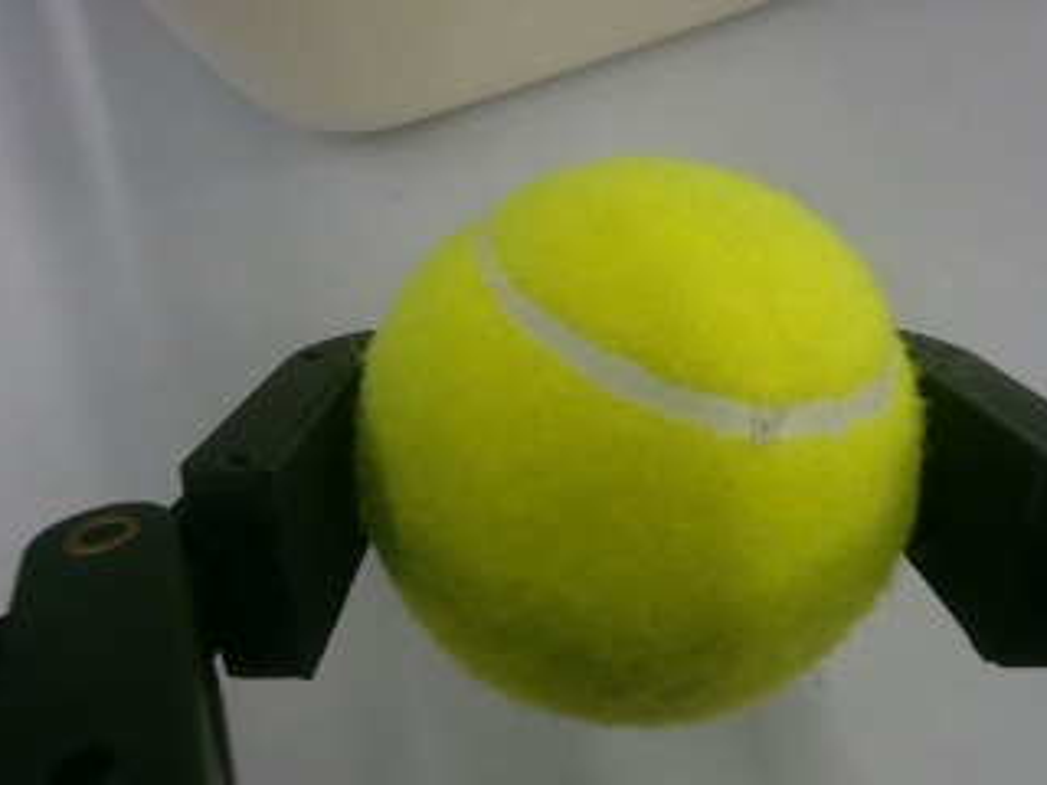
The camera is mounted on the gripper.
From the image, the width of the yellow-green tennis ball at (642, 400) is estimated at six centimetres.
